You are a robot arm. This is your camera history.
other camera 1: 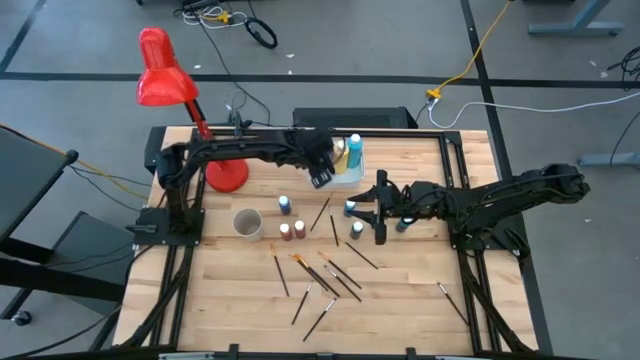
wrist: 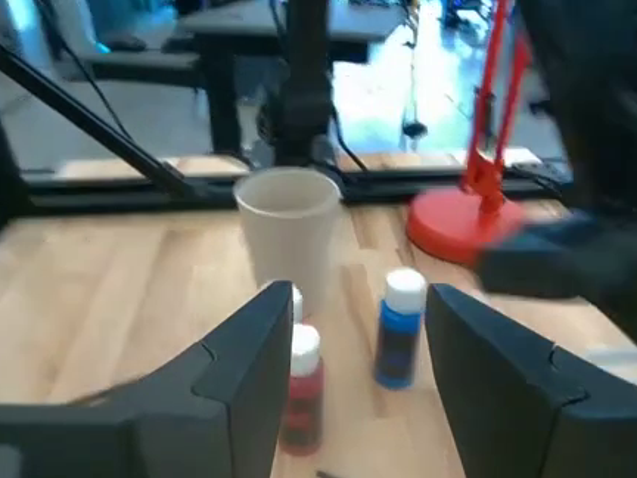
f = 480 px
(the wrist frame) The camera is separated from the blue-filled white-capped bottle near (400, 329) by 348 mm.
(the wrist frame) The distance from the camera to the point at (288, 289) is 100 mm.
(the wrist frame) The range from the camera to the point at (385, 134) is 3119 mm.
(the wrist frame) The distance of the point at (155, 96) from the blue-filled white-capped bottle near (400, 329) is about 3774 mm.
